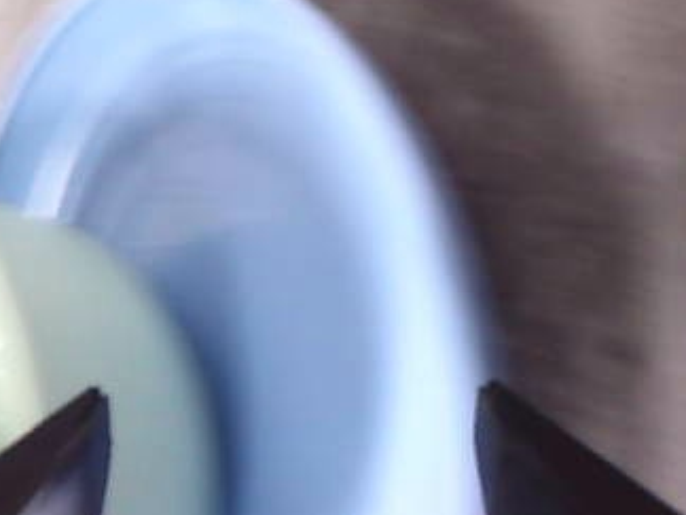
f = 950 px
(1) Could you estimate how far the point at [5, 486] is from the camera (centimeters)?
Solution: 9.5 centimeters from the camera.
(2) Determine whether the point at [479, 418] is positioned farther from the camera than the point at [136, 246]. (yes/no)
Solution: No
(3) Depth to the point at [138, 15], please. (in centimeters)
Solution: I'd estimate 22.2 centimeters.
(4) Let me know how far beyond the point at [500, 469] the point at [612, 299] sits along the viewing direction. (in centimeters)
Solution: Something like 4.3 centimeters.
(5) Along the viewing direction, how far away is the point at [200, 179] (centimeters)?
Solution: Close to 22.4 centimeters.
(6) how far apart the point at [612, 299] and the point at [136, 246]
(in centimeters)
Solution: My estimate is 12.8 centimeters.
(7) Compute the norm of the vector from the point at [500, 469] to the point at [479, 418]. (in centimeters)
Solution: Roughly 1.0 centimeters in a straight line.
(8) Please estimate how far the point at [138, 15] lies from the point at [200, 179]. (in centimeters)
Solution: Looks like 4.2 centimeters.
